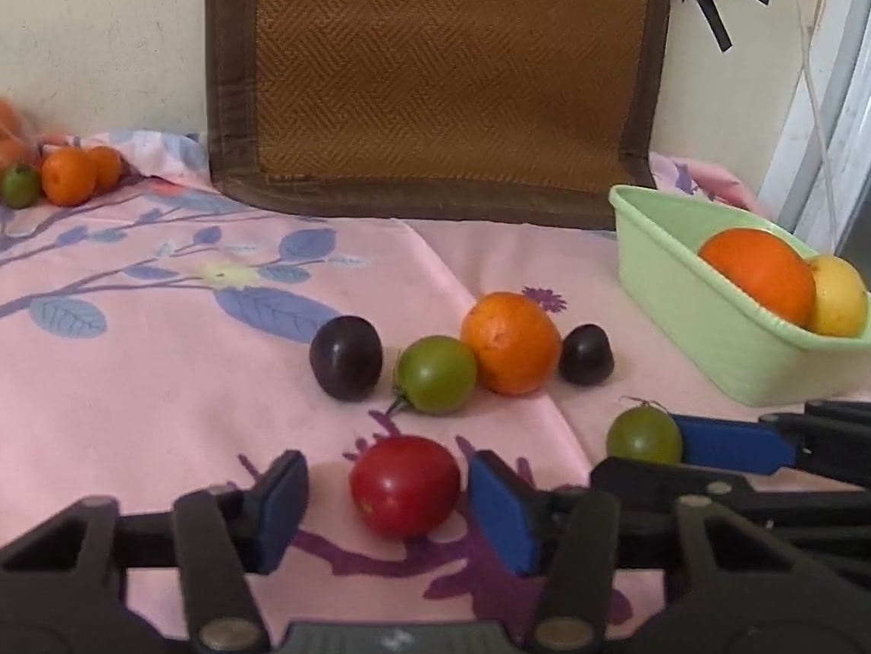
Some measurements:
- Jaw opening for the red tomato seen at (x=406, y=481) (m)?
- 0.030 meters
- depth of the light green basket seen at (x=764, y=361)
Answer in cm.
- 21.8 centimeters
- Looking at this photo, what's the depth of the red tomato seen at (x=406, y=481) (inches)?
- 5.8 inches
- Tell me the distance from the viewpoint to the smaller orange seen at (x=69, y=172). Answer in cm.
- 29.9 centimeters
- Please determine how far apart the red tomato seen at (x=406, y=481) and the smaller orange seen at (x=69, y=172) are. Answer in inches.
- 11.5 inches
